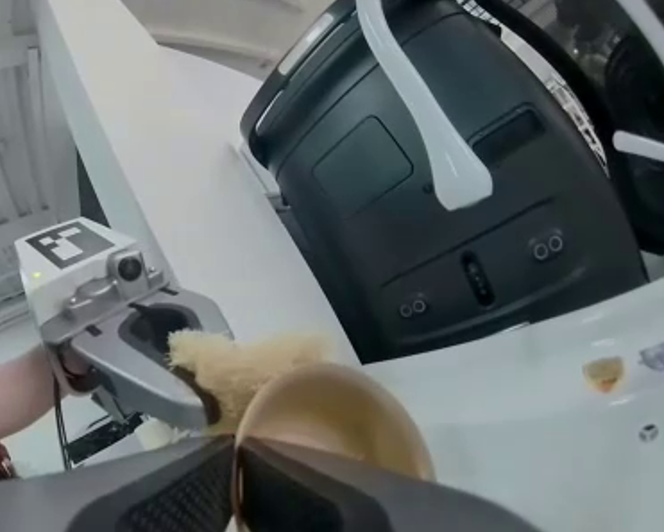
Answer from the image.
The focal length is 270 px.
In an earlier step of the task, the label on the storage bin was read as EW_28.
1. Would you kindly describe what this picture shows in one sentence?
A gripper holds a tan, bowl-like item while a second, hand-held gripper holds something fluffy and yellowish beside it, with a large black object and white surfaces around them.
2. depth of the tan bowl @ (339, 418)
13.8 cm
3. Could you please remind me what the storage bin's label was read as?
The storage bin's label was read as EW_28.
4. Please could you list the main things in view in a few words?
Two grippers, tan bowl, fluffy yellowish item, black object, white surfaces
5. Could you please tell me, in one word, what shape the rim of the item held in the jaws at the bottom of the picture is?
Round
